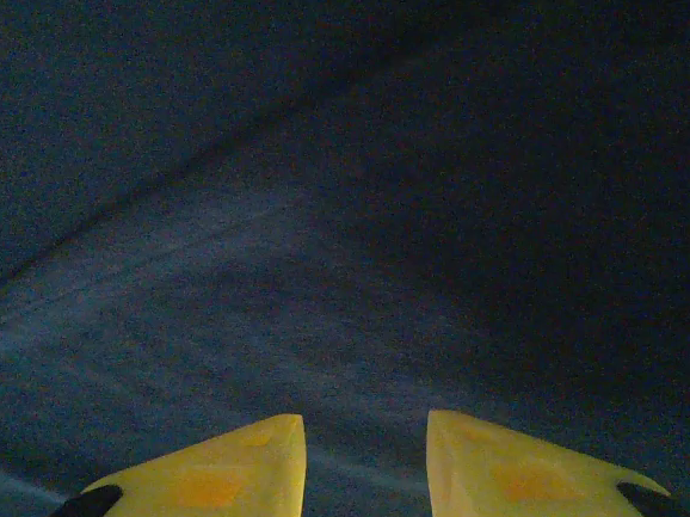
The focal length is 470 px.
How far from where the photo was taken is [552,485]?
6.7cm

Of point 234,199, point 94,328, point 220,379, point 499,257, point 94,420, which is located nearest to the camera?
point 499,257

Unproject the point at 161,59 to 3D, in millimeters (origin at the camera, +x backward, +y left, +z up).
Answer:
(-117, 45, 49)

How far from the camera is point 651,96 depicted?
7.7 centimetres

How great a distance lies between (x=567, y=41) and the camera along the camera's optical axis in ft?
0.260

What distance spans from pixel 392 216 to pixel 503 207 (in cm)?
2.4

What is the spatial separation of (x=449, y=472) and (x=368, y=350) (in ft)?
0.160

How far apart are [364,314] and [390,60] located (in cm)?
5.8

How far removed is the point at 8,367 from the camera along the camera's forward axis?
205mm

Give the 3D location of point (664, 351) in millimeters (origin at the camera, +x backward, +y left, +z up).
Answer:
(-88, -61, -18)

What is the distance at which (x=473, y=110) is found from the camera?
3.52 inches

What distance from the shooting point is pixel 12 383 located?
8.22 inches

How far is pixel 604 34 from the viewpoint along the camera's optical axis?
77 mm

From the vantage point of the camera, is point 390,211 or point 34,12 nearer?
point 390,211

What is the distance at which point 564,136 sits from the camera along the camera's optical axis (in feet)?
0.275

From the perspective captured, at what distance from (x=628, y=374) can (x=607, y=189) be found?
3.8 centimetres

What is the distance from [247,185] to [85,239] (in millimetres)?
70

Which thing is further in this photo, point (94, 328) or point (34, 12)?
point (94, 328)

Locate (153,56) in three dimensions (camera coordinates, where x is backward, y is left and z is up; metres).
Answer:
(-0.118, 0.048, 0.050)

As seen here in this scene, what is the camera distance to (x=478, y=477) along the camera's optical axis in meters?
0.064

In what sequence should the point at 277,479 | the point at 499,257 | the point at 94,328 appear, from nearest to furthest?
the point at 277,479, the point at 499,257, the point at 94,328

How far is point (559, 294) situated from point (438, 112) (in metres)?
0.043
